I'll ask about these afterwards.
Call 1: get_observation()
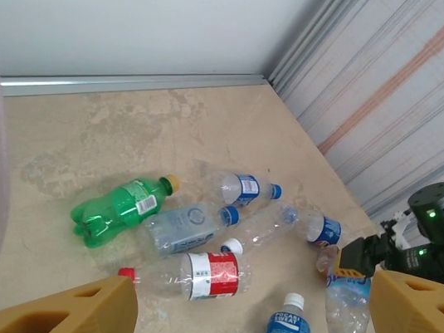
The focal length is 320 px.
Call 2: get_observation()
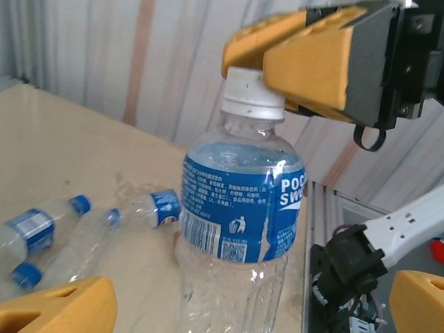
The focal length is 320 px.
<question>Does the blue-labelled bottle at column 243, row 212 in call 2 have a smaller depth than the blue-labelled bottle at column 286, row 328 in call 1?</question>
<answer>yep</answer>
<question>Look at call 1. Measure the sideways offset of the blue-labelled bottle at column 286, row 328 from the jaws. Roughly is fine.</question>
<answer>right: 5 cm</answer>
